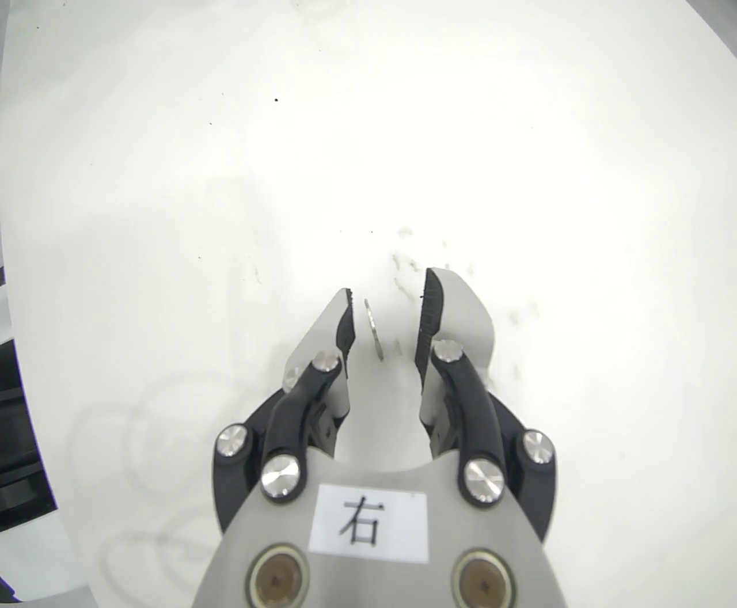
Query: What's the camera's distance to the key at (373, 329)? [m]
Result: 0.144
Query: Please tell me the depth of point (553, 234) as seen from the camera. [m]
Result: 0.150
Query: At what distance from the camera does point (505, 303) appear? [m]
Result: 0.144
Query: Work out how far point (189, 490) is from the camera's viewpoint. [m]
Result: 0.134
